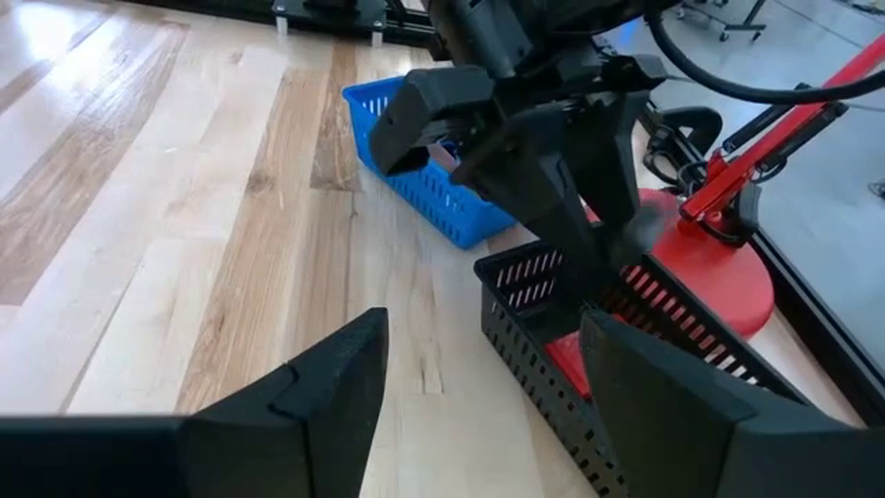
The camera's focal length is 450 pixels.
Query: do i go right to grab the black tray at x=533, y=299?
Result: Yes
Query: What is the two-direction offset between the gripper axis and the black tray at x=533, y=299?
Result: 4.6 cm to the right and 7.3 cm down
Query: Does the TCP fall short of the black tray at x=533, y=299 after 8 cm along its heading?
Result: Yes
